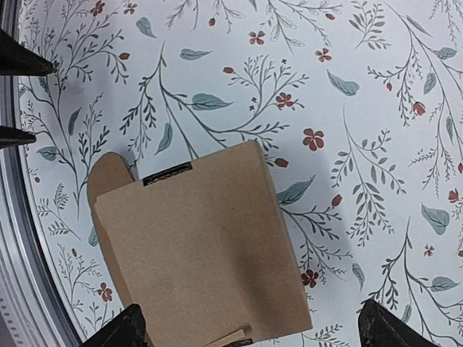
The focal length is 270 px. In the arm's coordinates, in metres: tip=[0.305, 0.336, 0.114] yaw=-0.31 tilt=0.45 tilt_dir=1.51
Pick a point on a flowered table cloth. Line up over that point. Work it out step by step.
Flowered table cloth: at (367, 94)
Going straight down, the gripper lands at: (261, 281)
Gap right in the picture ≈ 0.080 m
Gap up in the picture ≈ 0.117 m
Picture right, in the arm's axes = (cos(yaw), sin(yaw)) = (cos(-0.31), sin(-0.31)) = (0.952, -0.305)
Picture up, in the arm's axes = (-sin(yaw), cos(yaw)) = (0.305, 0.952)
Move = gap right × picture right + gap up × picture up = 0.080 × (0.952, -0.305) + 0.117 × (0.305, 0.952) = (0.112, 0.087) m
Goal = tip + move = (0.305, 0.336) + (0.112, 0.087) = (0.417, 0.423) m
Length of the move = √(0.112² + 0.087²) = 0.142 m
Lined up before the move (within 0.02 m)? 0.142 ≥ 0.02, so no
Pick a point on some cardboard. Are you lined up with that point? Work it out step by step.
Cardboard: at (195, 233)
Going straight down, the gripper lands at: (261, 281)
Gap right in the picture ≈ -0.033 m
Gap up in the picture ≈ 0.025 m
Picture right, in the arm's axes = (cos(yaw), sin(yaw)) = (cos(-0.31), sin(-0.31)) = (0.952, -0.305)
Picture up, in the arm's axes = (-sin(yaw), cos(yaw)) = (0.305, 0.952)
Move = gap right × picture right + gap up × picture up = -0.033 × (0.952, -0.305) + 0.025 × (0.305, 0.952) = (-0.024, 0.034) m
Goal = tip + move = (0.305, 0.336) + (-0.024, 0.034) = (0.281, 0.370) m
Length of the move = √((-0.024)² + 0.034²) = 0.042 m
Lined up (within 0.02 m)? 0.042 ≥ 0.02, so no
